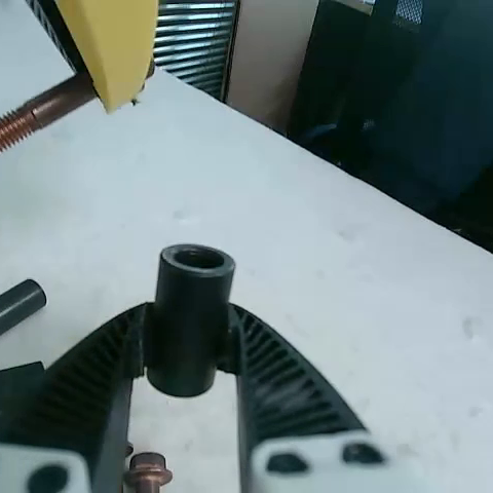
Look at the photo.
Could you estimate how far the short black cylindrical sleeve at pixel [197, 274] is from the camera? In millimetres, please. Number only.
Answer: 116
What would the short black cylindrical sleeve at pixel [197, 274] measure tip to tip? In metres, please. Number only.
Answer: 0.043
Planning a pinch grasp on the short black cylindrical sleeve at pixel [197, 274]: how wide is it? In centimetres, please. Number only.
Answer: 2.1
